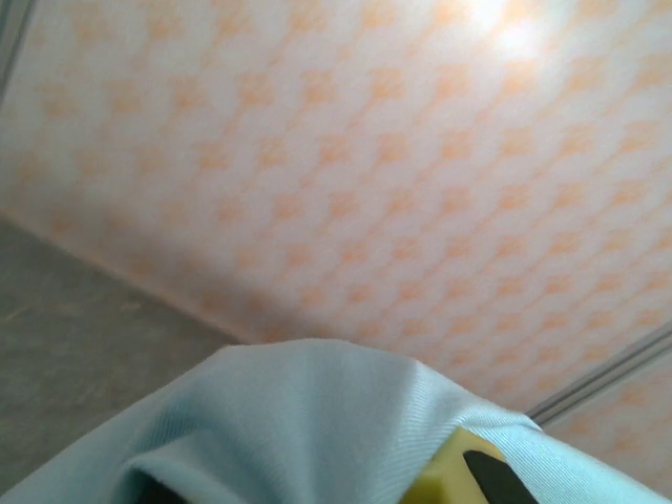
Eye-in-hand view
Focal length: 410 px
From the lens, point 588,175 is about 0.661 m away.
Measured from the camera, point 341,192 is 0.671 m away.
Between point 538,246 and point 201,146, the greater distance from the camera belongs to point 538,246.
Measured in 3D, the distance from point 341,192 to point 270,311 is 0.280 m.
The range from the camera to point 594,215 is 0.700 m.
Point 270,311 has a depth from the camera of 0.798 m.
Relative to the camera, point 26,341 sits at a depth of 0.551 m.
